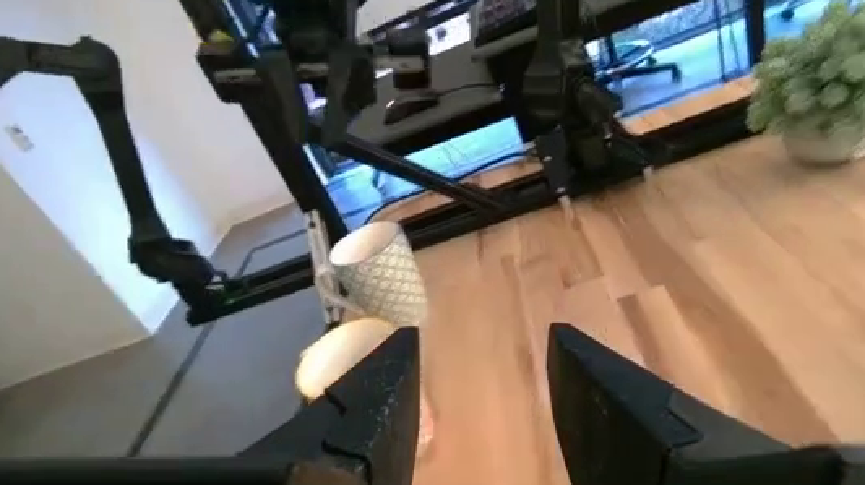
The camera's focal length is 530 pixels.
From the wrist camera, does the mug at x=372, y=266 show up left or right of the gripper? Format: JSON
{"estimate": "left"}
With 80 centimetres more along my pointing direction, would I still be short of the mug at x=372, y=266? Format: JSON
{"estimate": false}
